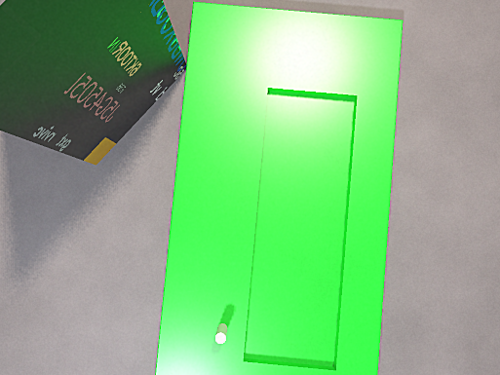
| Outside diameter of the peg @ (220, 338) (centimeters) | 0.5 |
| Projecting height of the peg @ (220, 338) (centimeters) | 2.5 |
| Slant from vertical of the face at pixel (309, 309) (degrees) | 90 |
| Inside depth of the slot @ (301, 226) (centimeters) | 0.8 |
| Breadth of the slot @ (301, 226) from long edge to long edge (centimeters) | 4.8 |
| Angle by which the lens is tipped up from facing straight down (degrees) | 3 |
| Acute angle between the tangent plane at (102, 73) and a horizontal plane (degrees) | 90 |
